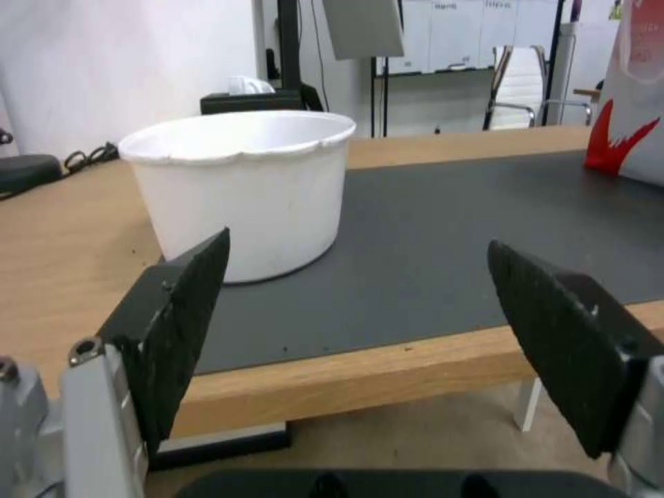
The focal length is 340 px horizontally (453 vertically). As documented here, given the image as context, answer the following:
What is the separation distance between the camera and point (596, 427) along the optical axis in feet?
0.26

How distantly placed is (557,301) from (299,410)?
0.17 m

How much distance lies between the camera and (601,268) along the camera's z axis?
12.01 inches

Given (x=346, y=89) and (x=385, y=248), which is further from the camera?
(x=346, y=89)

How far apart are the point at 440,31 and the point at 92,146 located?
2752mm

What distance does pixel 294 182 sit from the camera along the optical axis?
0.27m

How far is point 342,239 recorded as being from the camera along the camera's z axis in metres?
0.37

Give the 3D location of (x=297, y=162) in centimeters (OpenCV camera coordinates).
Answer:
(-2.7, -5.2, 26.7)

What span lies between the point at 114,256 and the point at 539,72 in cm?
300.7

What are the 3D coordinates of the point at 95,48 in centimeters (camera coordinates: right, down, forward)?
(-51.0, -32.6, 71.4)

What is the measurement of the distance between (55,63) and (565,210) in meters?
0.97

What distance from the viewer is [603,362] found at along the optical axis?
3.03 inches

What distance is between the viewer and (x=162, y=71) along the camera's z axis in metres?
0.74

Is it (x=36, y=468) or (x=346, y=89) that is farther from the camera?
(x=346, y=89)

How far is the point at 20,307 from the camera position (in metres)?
0.28

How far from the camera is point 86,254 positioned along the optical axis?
36.6cm

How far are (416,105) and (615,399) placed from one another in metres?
3.29

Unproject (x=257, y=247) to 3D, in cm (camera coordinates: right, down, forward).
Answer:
(-6.2, -0.2, 28.4)

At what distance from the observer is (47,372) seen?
0.728 feet

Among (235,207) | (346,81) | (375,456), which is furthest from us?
(346,81)

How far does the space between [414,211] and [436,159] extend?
10.01 inches

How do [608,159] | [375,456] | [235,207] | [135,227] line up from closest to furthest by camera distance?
1. [235,207]
2. [135,227]
3. [608,159]
4. [375,456]

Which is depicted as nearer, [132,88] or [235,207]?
[235,207]
